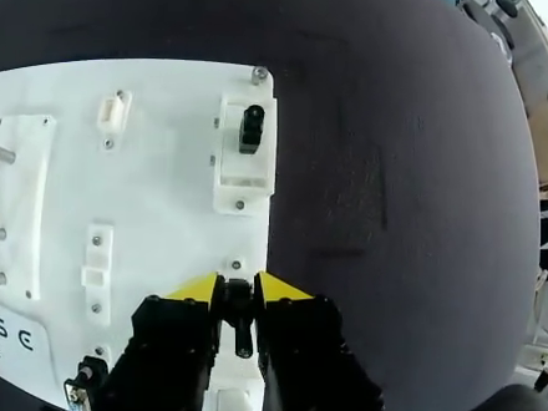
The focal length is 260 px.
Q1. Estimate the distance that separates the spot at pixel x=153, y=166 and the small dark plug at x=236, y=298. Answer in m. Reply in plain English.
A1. The small dark plug at x=236, y=298 lies at a distance from the spot at pixel x=153, y=166 of about 0.082 metres.

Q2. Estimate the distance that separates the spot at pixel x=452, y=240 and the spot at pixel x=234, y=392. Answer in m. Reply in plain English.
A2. The spot at pixel x=234, y=392 lies at a distance from the spot at pixel x=452, y=240 of about 0.200 metres.

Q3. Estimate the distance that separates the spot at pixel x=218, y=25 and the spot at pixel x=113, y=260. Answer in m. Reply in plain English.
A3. The spot at pixel x=113, y=260 lies at a distance from the spot at pixel x=218, y=25 of about 0.173 metres.

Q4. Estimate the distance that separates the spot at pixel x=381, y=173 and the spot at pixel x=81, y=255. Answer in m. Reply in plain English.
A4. The spot at pixel x=81, y=255 lies at a distance from the spot at pixel x=381, y=173 of about 0.200 metres.

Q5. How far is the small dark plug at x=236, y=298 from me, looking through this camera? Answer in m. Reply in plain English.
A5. From the lens, the small dark plug at x=236, y=298 is about 0.115 metres away.

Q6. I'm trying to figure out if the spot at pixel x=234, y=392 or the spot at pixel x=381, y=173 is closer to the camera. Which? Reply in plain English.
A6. When the spot at pixel x=234, y=392 and the spot at pixel x=381, y=173 are compared by distance to the camera, the closer is the spot at pixel x=234, y=392.

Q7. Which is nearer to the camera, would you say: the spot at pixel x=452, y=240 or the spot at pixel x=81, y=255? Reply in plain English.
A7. The nearer to the camera, of the spot at pixel x=452, y=240 and the spot at pixel x=81, y=255, is the spot at pixel x=81, y=255.

